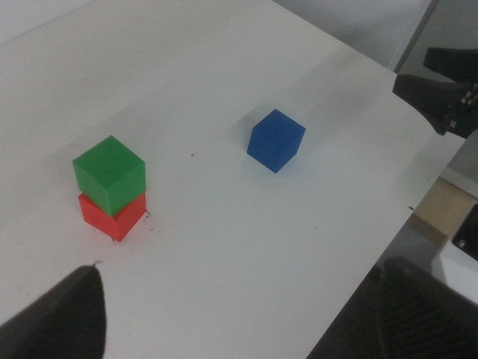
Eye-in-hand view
[request] Determine the axial distance between the fingertips and the red cube at (117, 224).
[reply] 32.3 centimeters
[request] How far does the TCP still need to travel forward to reach the level of the green cube at (110, 168)?
[reply] 30.6 centimeters
[request] Should the TCP slide left or right to align with the red cube at (117, 224)?
[reply] left
